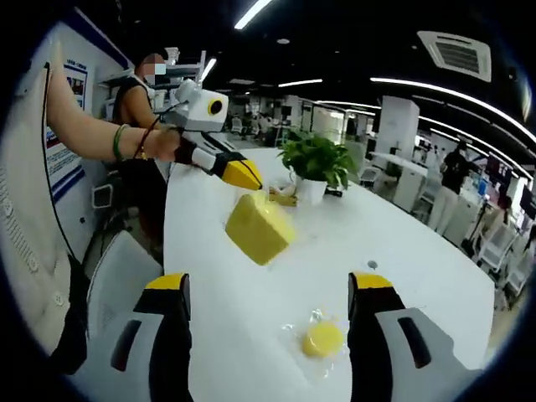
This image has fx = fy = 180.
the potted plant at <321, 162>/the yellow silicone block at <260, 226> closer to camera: The yellow silicone block
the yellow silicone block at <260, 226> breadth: 8 centimeters
